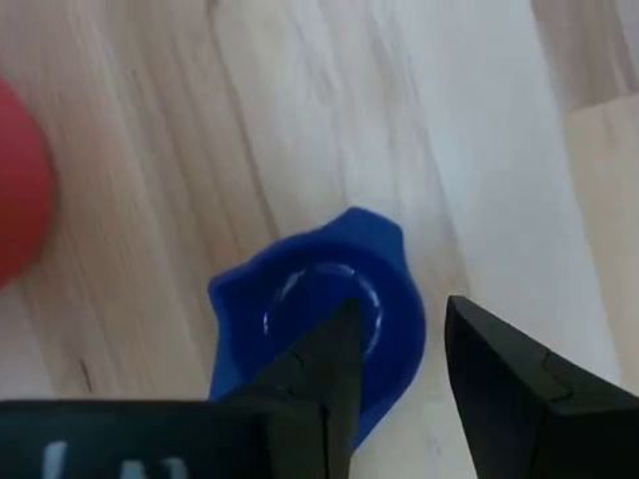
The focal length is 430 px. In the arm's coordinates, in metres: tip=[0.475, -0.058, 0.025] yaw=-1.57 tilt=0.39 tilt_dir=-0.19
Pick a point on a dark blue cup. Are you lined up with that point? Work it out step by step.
Dark blue cup: pixel (337, 264)
Where the gripper would land: (400, 310)
Gap right in the picture ≈ -0.018 m
Gap up in the picture ≈ 0.013 m
Picture right, in the arm's axes = (cos(yaw), sin(yaw)) = (cos(-1.57), sin(-1.57)) = (0.001, -1.000)
Picture up, in the arm's axes = (-sin(yaw), cos(yaw)) = (1.000, 0.001)
Move = gap right * picture right + gap up * picture up = -0.018 * (0.001, -1.000) + 0.013 * (1.000, 0.001) = (0.013, 0.018) m
Target = tip + move = (0.475, -0.058) + (0.013, 0.018) = (0.488, -0.040) m
Distance to move = sqrt(0.013^2 + 0.018^2) = 0.022 m
Lined up (within 0.02 m)? 0.022 >= 0.02, so no
